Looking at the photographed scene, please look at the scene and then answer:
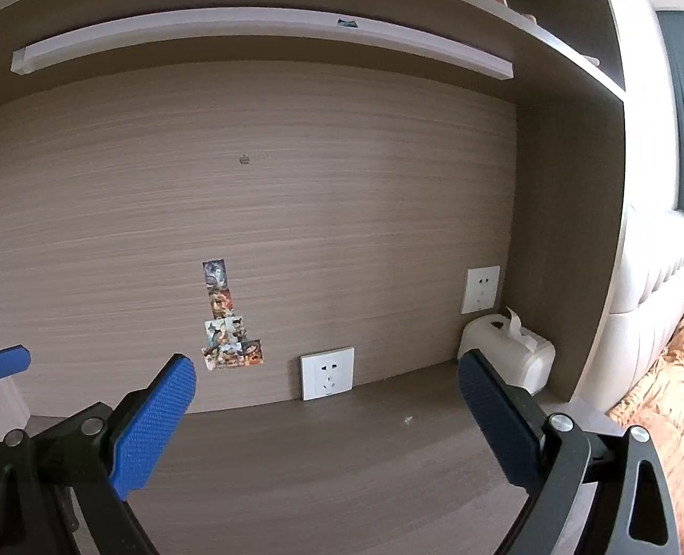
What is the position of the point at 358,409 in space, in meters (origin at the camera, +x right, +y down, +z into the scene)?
(0.028, 0.205, 0.479)

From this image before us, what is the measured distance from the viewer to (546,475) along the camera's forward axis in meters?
0.05

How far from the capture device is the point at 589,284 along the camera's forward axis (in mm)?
403

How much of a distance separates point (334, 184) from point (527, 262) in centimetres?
37.6

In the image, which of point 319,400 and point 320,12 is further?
point 319,400

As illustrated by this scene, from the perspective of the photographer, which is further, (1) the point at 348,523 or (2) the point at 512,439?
(1) the point at 348,523

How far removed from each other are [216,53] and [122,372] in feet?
1.46

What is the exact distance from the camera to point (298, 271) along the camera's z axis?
43.3cm

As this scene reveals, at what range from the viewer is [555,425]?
6.5 centimetres

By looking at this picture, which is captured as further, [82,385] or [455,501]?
[82,385]

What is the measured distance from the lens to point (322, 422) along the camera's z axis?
0.45 m

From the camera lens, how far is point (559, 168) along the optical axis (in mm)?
426

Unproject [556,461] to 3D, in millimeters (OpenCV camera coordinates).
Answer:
(49, 42, 53)

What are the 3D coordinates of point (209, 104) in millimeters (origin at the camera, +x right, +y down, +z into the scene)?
(-155, -205, 325)

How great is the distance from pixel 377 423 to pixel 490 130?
504mm

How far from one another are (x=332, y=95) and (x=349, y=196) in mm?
138

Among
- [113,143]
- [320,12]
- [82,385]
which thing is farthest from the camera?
[82,385]

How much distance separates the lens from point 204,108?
1.064 ft

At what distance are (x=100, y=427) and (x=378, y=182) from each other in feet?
1.39

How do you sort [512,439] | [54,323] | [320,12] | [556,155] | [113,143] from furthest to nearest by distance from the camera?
[556,155], [54,323], [113,143], [320,12], [512,439]

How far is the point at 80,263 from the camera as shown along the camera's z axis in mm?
321

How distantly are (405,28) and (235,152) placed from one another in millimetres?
239

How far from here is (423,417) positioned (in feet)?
1.50
